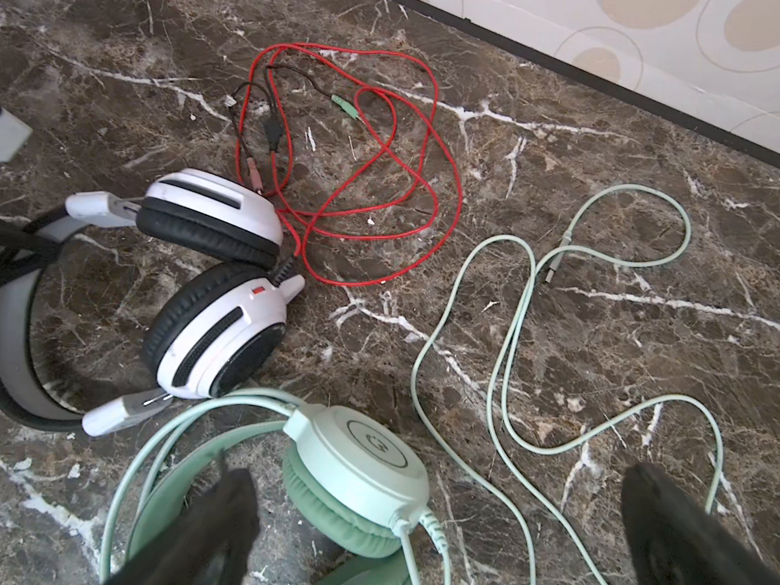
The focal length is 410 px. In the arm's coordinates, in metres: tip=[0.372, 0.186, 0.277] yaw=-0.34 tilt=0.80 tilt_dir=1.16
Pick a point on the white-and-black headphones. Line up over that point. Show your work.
White-and-black headphones: pixel (215, 331)
Going straight down, the gripper lands at: (416, 425)
Gap right in the image ≈ -0.131 m
Gap up in the image ≈ 0.060 m
Image right, in the arm's axes = (cos(yaw), sin(yaw)) = (cos(-0.34), sin(-0.34)) = (0.943, -0.333)
Image up, in the arm's axes = (-sin(yaw), cos(yaw)) = (0.333, 0.943)
Move = gap right × image right + gap up × image up = -0.131 × (0.943, -0.333) + 0.060 × (0.333, 0.943) = (-0.104, 0.100) m
Goal = tip + move = (0.372, 0.186) + (-0.104, 0.100) = (0.268, 0.286) m
Distance to move = √((-0.104)² + 0.100²) = 0.144 m
Lined up already (within 0.02 m)? 0.144 ≥ 0.02, so no
